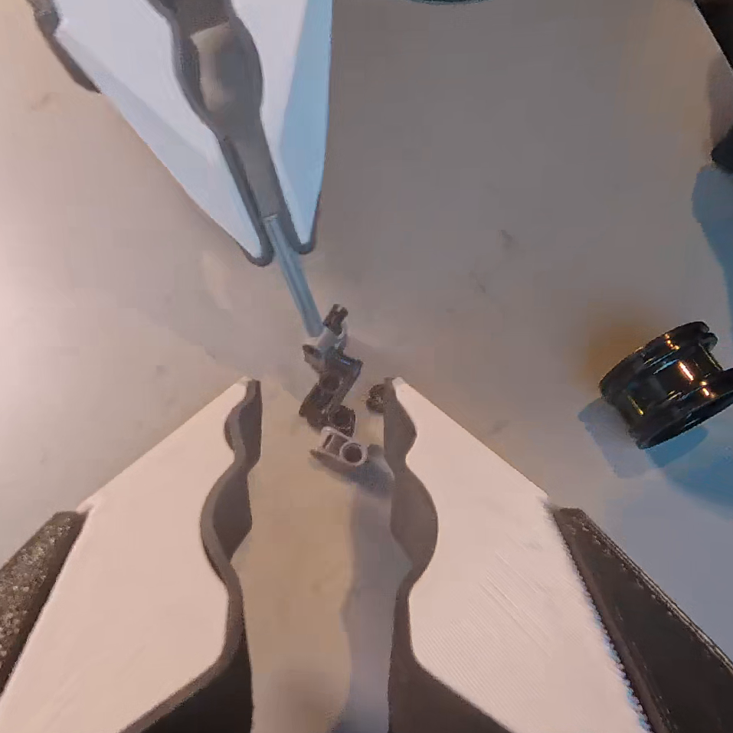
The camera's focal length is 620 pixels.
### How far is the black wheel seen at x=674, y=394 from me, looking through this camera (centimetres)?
approx. 15.8 centimetres

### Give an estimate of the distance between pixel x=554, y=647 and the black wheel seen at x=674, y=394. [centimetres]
approx. 10.5 centimetres

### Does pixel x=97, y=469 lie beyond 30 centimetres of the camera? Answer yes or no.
no

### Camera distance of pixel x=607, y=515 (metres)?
approx. 0.168 metres

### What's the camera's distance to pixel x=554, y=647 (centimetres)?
approx. 7.1 centimetres

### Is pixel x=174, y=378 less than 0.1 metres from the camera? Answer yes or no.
no

